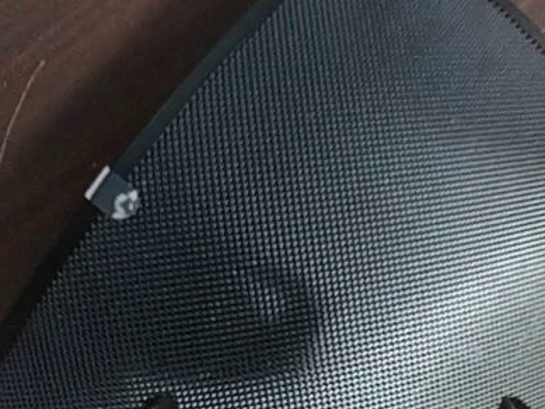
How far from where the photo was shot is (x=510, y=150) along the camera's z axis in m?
0.153

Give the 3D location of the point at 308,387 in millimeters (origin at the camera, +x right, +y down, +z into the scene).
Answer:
(10, 57, 140)

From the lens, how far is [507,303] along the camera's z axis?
151mm

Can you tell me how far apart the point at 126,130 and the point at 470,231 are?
0.145 meters

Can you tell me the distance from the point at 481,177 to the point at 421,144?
25 millimetres

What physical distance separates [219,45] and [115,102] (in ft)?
0.252

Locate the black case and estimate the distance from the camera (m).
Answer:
[346,184], 0.145 m

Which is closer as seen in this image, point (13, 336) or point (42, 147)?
point (13, 336)

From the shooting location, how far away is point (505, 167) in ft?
0.500

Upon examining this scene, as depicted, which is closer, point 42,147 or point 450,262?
point 450,262

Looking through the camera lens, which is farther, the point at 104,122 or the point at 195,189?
the point at 104,122

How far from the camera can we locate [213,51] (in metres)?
0.142

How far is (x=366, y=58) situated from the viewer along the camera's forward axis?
0.483 ft

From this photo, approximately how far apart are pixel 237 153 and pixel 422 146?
6.0 centimetres

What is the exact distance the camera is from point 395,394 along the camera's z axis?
0.472 feet

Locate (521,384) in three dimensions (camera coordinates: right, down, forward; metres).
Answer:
(0.091, 0.069, 0.150)

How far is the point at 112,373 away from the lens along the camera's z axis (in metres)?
0.133

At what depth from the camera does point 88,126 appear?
0.196m
